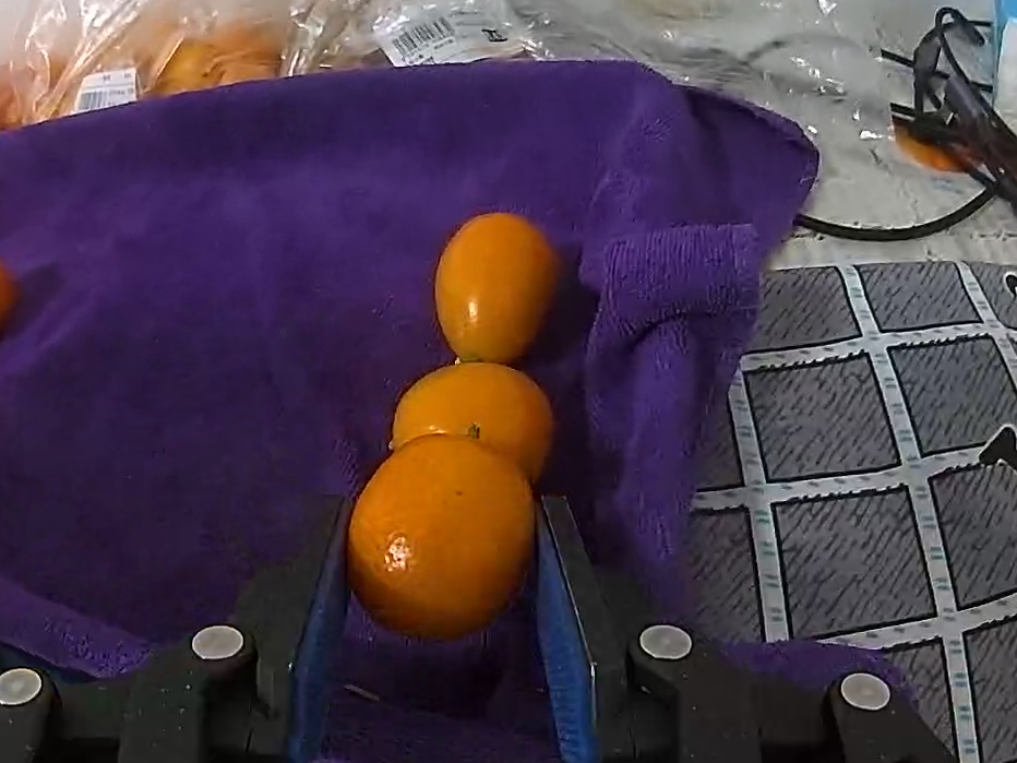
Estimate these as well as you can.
Q1. Measure the orange at (442,520) to the purple towel at (206,357), straight line. Report lengths in cm. Roughly is fine.
A1. 12 cm

Q2. Which is nearest the camera out of the orange at (442,520) and the purple towel at (206,357)?
A2. the orange

Q3. In the real world, how wide is the orange at (442,520)? Report lengths in cm. Roughly is fine.
A3. 3 cm

